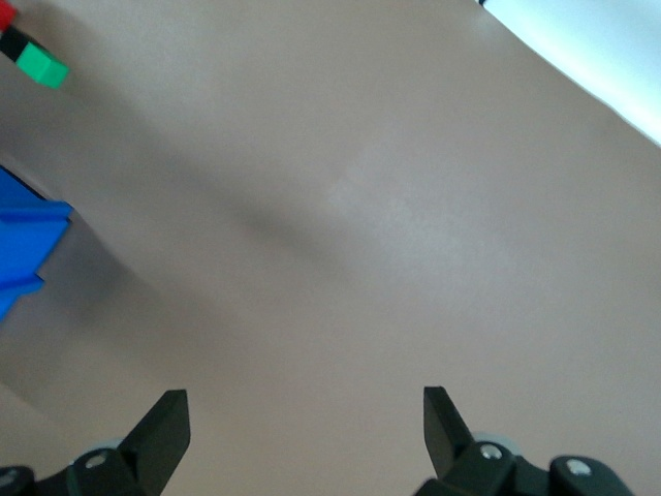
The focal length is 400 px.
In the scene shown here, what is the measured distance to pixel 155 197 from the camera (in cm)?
56.2

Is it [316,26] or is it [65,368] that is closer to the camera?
[316,26]

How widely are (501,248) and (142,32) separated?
1.874 feet

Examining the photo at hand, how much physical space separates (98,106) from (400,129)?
421mm

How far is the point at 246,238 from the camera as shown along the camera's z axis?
0.559 metres

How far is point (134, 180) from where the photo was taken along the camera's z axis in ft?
1.844

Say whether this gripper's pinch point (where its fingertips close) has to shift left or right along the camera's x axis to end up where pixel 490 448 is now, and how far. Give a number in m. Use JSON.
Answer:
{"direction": "right", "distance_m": 0.052}

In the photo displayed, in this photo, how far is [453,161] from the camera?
530mm

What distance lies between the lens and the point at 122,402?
0.595 meters

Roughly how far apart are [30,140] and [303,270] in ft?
1.423

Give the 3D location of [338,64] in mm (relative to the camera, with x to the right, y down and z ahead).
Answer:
(7, -246, 528)

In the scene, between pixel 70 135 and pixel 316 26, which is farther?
pixel 70 135

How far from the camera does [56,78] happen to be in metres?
0.540

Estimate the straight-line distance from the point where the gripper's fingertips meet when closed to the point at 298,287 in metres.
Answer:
0.399

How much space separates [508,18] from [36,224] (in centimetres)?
65.9

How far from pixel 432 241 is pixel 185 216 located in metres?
0.345

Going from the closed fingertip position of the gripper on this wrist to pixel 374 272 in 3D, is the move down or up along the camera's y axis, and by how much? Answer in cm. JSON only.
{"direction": "up", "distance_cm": 2.9}

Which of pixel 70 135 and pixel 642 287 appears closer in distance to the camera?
pixel 642 287

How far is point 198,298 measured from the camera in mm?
572

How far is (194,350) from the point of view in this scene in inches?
22.81

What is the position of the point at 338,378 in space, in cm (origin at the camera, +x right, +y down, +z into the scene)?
(0.7, 18.4, 56.9)

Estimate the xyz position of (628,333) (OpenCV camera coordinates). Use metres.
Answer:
(0.399, 0.113, 0.535)

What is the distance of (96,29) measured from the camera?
54.6 cm

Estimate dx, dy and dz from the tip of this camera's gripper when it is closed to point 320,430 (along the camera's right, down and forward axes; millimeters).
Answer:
(-7, 202, 414)

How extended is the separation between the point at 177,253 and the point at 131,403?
24.0cm
